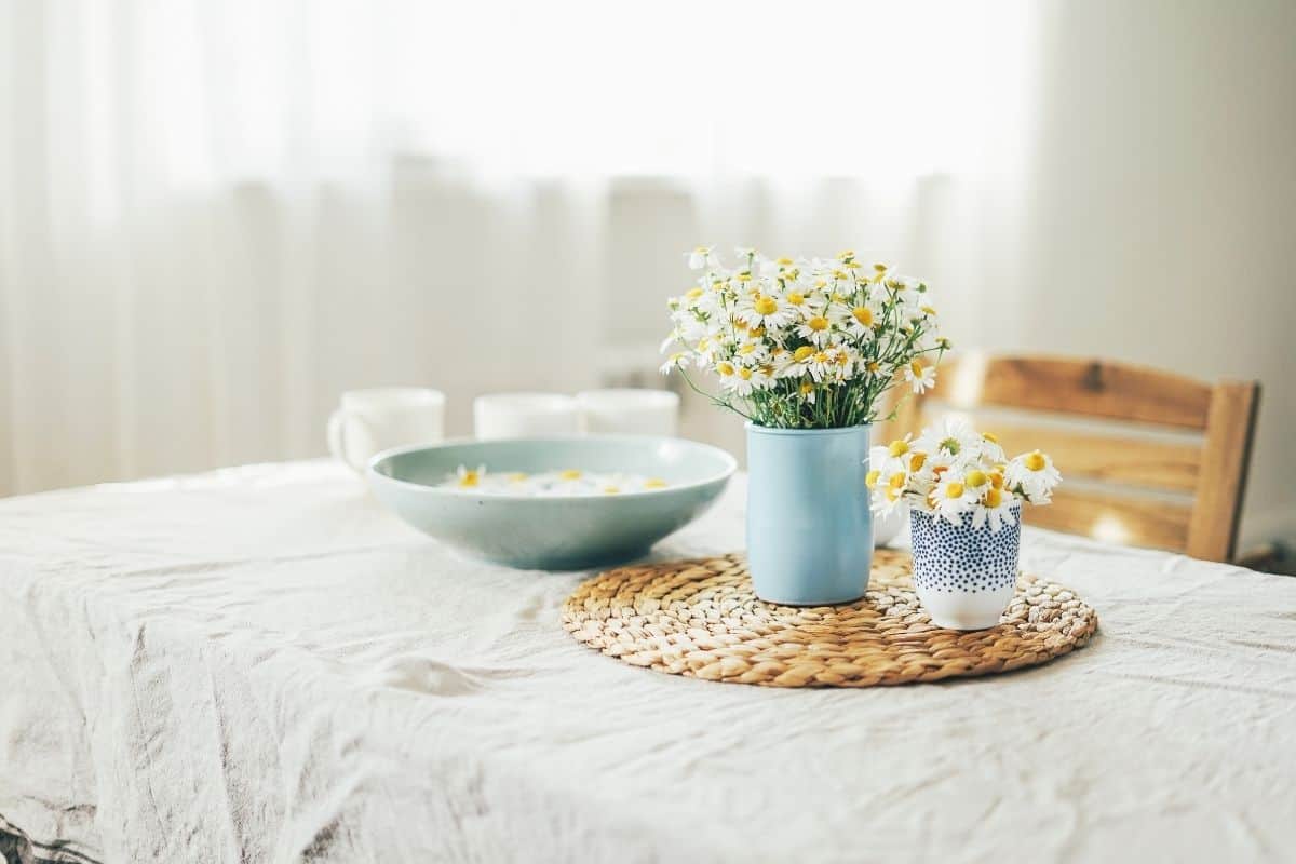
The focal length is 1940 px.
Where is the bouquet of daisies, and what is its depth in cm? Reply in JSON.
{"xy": [802, 336], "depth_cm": 135.9}
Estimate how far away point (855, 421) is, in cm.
141.7
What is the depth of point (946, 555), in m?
1.338
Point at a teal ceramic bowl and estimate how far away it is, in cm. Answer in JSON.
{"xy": [553, 514], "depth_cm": 148.6}
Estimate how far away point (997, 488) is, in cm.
132.8
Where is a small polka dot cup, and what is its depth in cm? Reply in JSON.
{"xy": [964, 569], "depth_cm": 133.4}
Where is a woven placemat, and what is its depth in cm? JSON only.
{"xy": [811, 638], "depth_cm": 133.4}
